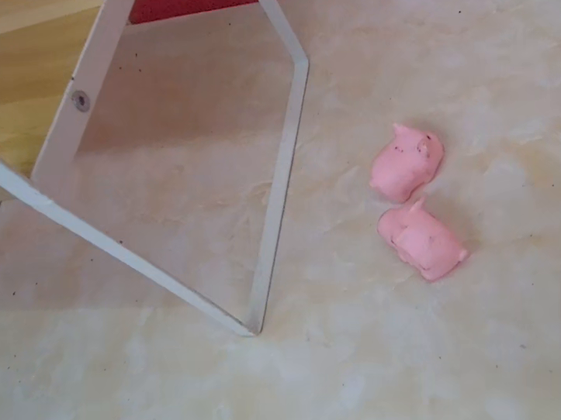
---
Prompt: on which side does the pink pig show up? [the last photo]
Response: Right.

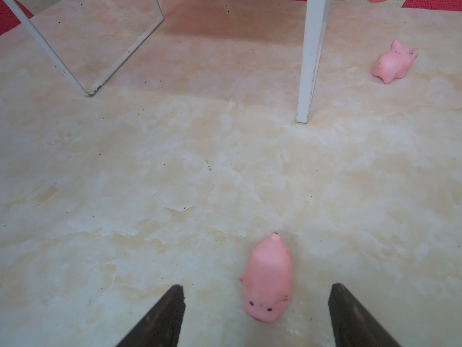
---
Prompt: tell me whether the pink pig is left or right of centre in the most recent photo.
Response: Right.

